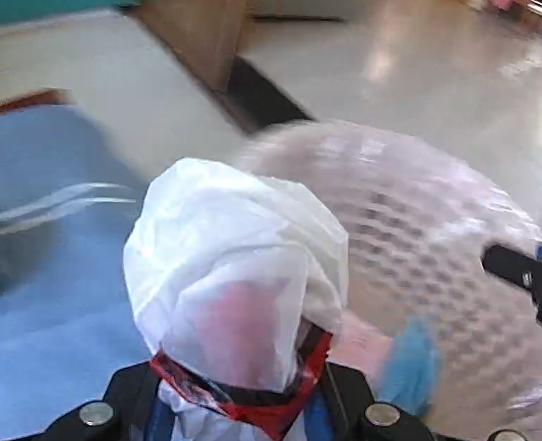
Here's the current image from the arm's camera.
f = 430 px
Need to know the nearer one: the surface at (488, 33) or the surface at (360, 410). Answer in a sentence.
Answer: The surface at (360, 410) is in front.
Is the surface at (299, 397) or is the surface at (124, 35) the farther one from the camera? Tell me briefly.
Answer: The surface at (124, 35), by depth.
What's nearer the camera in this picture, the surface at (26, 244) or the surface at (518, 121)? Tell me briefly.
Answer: The surface at (26, 244), it seems.
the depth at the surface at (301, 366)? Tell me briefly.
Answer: Around 9.2 cm.
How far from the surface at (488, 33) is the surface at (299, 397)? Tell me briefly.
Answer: 363.3 cm or so.
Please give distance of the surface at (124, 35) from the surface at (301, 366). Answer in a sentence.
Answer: It's about 151.4 cm.
